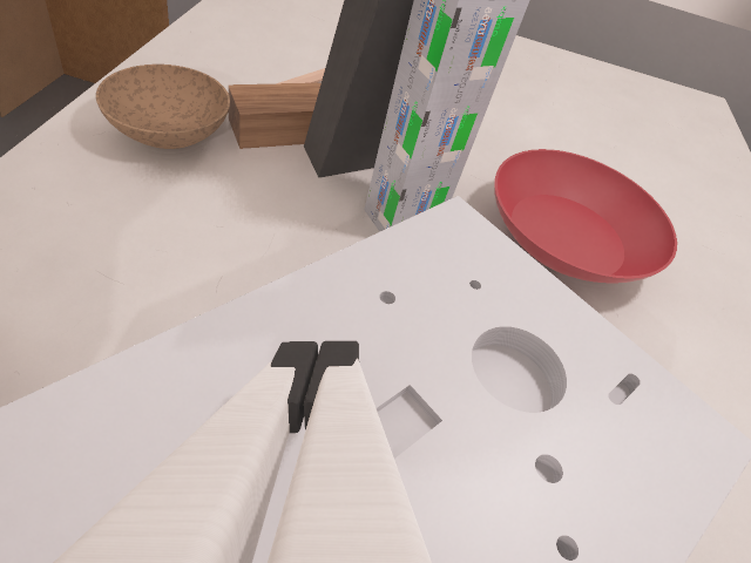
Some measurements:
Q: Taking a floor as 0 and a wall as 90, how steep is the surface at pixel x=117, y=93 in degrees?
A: 58
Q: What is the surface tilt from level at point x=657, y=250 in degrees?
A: 53
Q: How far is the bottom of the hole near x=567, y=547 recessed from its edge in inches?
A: 0.3
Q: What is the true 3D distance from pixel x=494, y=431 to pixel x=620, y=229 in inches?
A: 10.0
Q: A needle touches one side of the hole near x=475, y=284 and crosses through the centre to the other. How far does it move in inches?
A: 0.2
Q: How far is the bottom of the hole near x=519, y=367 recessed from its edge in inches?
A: 0.5
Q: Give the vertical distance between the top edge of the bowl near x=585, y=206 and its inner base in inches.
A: 1.0
